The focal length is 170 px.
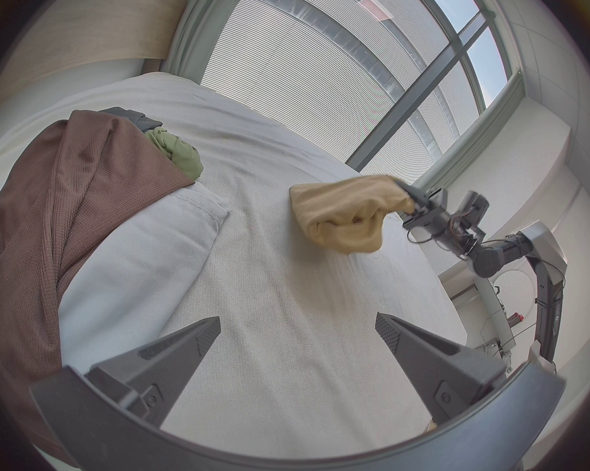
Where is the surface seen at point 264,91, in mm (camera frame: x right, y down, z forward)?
(-198, -946, 881)

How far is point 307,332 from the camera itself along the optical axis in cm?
20.3

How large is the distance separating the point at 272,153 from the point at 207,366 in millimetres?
529

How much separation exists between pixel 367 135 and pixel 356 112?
23.8 centimetres

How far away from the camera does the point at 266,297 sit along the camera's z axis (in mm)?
207

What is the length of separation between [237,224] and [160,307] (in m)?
0.159

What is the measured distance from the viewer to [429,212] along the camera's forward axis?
24.8cm

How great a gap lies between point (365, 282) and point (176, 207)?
0.373 m

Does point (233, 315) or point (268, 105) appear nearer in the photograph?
point (233, 315)

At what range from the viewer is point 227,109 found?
1.855 ft

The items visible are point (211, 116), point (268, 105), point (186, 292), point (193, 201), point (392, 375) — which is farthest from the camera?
point (268, 105)

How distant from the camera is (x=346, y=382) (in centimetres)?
17.6

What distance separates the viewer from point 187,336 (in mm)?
62

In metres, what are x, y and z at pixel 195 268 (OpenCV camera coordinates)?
(-0.110, 0.037, 0.167)

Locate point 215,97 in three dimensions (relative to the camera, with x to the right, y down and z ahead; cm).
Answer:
(-38.8, -67.8, 62.5)

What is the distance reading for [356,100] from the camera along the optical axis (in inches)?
39.57

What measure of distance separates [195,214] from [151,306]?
11.4 centimetres

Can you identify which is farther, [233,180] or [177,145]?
[233,180]

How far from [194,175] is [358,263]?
0.382 meters

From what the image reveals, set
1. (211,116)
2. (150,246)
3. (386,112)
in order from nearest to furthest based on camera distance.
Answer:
1. (150,246)
2. (211,116)
3. (386,112)

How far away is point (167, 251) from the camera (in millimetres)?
143

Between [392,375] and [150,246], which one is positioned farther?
[392,375]

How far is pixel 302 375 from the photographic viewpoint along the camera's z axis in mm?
160
